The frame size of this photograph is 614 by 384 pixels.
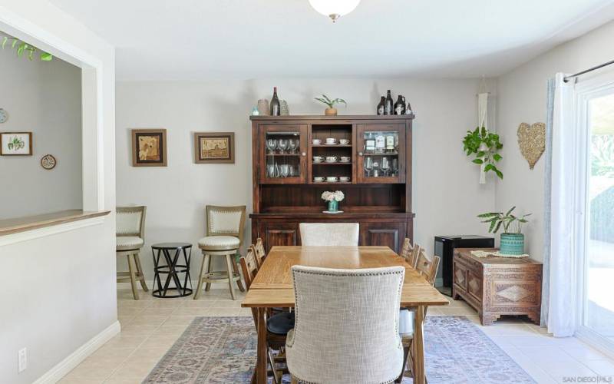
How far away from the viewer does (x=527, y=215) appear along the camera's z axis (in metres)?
4.41

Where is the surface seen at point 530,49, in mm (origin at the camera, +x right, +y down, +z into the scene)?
(1999, -1272, 4062)

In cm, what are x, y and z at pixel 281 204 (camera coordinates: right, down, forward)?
(-30, 15, 530)

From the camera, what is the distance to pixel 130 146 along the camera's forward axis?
5348 mm

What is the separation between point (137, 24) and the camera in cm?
339

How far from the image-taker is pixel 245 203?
211 inches

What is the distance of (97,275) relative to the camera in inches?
137

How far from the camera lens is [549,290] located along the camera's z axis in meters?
3.72

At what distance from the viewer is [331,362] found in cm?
189

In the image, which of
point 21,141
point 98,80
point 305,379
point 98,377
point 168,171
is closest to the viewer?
point 305,379

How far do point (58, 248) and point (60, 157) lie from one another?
6.28 ft

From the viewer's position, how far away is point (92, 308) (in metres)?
3.39

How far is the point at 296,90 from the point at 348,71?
0.71 m

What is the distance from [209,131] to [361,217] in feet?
6.66

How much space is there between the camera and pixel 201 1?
2.94 m

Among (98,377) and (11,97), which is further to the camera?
(11,97)

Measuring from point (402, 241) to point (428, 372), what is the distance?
2.03 metres

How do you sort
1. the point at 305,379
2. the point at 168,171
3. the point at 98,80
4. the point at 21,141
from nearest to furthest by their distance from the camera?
1. the point at 305,379
2. the point at 98,80
3. the point at 21,141
4. the point at 168,171

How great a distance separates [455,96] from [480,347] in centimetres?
301

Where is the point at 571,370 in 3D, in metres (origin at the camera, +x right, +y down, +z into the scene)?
(1.74, 1.18, 3.00)

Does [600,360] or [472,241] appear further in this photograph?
[472,241]

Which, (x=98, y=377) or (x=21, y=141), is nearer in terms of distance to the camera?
(x=98, y=377)

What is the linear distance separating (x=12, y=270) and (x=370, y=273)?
78.2 inches
